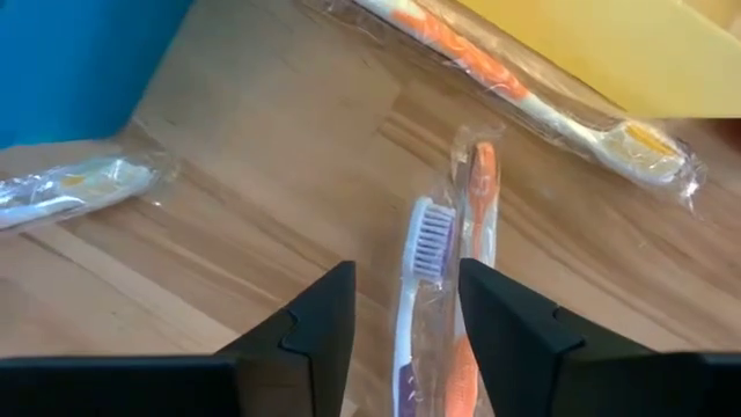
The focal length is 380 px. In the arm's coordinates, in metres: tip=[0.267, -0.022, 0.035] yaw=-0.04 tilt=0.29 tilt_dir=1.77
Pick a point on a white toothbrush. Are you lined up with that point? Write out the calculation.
White toothbrush: pixel (433, 218)
Going straight down, the gripper lands at: (411, 246)
Offset right in the picture ~ 0.009 m
Offset up in the picture ~ 0.011 m
Picture right, in the arm's axes = (cos(yaw), sin(yaw)) = (cos(-0.04), sin(-0.04)) = (0.999, -0.040)
Picture up, in the arm's axes = (-sin(yaw), cos(yaw)) = (0.040, 0.999)
Move = offset right * picture right + offset up * picture up = 0.009 * (0.999, -0.040) + 0.011 * (0.040, 0.999) = (0.009, 0.011) m
Target = tip + move = (0.267, -0.022) + (0.009, 0.011) = (0.276, -0.011) m
Length of the move = sqrt(0.009**2 + 0.011**2) = 0.014 m
Lined up (within 0.02 m)? 0.014 < 0.02, so yes
